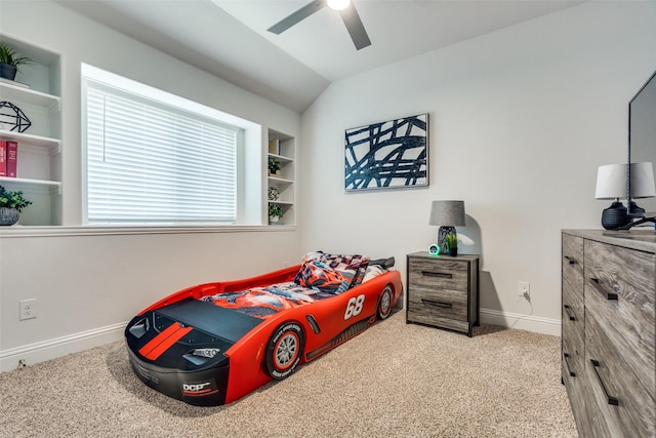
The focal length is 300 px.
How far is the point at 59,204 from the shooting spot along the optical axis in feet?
6.55

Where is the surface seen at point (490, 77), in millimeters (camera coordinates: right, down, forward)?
(1410, -1228, 2584)

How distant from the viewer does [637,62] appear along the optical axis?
80.6 inches

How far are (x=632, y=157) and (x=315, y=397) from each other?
2.16 metres

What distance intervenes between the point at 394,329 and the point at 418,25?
2.55 meters

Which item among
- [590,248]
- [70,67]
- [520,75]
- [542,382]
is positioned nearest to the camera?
[590,248]

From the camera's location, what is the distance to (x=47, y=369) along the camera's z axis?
175 centimetres

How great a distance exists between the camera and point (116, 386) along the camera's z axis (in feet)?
5.16

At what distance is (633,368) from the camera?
0.67m

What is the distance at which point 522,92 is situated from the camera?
8.02ft

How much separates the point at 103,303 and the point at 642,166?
332cm

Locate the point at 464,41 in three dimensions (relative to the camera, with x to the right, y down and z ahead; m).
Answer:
(1.24, -1.61, 2.71)

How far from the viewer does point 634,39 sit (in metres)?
2.06

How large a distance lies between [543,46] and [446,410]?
2725mm

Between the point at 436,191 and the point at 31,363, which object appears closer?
the point at 31,363

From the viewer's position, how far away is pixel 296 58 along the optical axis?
307cm

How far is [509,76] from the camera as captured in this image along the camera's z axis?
2.50m

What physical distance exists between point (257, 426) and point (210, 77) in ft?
9.45

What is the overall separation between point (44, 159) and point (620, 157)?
13.2 ft

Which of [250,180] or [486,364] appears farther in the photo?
[250,180]

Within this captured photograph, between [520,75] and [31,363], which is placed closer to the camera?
[31,363]

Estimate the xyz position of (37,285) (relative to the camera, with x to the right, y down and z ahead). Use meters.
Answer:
(-1.82, 0.42, 1.86)

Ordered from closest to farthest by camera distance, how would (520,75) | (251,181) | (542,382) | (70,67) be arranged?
(542,382), (70,67), (520,75), (251,181)
